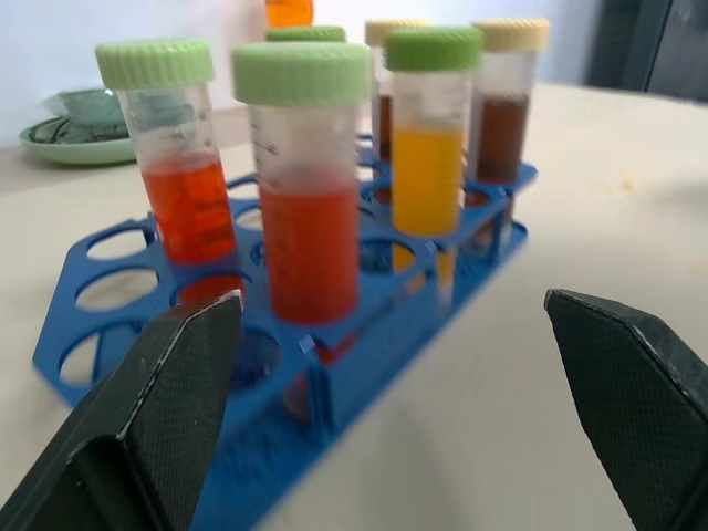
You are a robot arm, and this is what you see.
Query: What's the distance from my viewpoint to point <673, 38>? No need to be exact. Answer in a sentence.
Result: Point <673, 38> is at a depth of 96 centimetres.
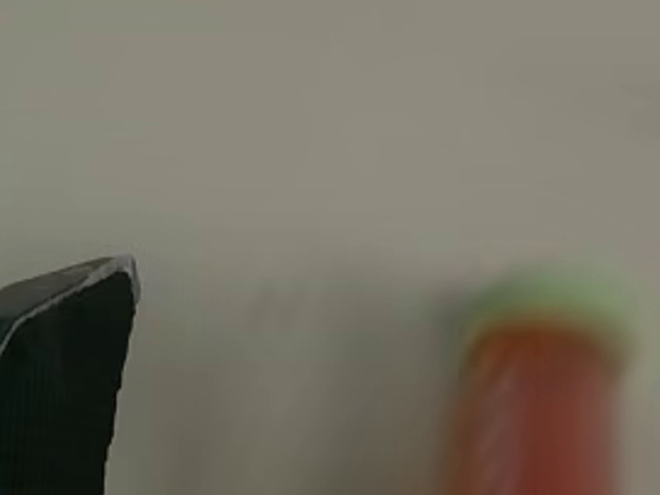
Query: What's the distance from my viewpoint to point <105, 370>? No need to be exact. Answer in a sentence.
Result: Point <105, 370> is at a depth of 9 centimetres.
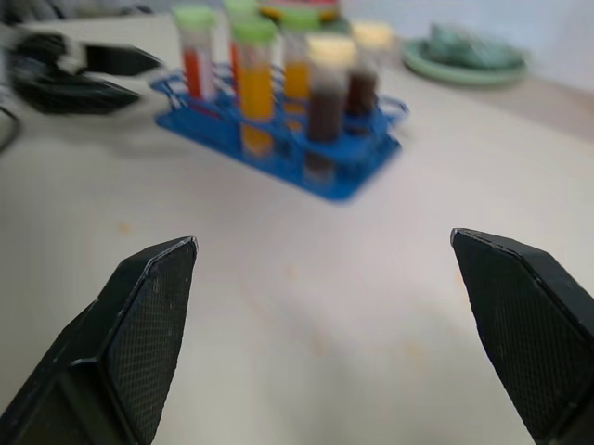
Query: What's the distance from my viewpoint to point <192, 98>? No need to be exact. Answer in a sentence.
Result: Point <192, 98> is at a depth of 34 centimetres.
